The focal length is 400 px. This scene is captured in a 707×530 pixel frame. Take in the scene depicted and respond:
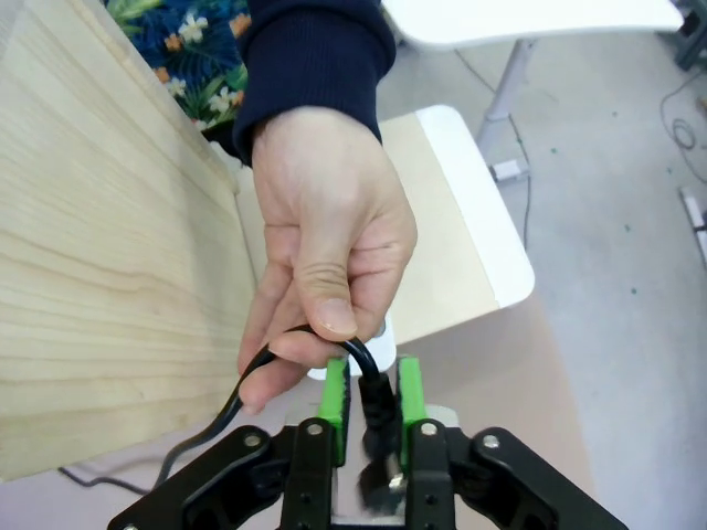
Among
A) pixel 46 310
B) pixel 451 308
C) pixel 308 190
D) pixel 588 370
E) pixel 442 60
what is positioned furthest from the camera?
pixel 442 60

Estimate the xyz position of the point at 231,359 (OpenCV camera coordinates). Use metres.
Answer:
(-0.074, 0.051, 0.230)

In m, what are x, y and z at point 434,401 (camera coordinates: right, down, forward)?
(0.075, 0.118, 0.358)

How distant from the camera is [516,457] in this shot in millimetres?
86

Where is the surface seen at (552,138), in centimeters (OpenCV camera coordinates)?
(77.8, -53.5, 138.0)

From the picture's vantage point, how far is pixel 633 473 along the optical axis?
1.09m

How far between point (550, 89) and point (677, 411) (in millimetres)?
1405

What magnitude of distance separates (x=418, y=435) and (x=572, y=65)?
76.65 inches

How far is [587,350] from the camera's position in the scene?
120.2 centimetres

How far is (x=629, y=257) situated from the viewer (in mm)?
1254

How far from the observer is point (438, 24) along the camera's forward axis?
0.47 meters

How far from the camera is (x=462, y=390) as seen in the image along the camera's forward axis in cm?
35.8

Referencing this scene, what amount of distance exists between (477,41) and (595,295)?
3.621ft

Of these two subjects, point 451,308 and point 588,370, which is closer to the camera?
point 451,308

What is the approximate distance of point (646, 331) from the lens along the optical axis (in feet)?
3.91

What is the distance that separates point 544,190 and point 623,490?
116.8cm

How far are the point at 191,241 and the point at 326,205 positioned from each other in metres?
0.10

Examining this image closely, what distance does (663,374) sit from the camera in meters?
1.15

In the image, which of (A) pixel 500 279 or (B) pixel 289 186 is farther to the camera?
(A) pixel 500 279

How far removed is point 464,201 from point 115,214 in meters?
0.28

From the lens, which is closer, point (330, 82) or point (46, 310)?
point (46, 310)

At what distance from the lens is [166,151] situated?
8.32 inches

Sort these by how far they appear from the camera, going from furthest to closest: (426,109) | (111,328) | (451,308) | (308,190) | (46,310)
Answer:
(426,109), (451,308), (308,190), (111,328), (46,310)
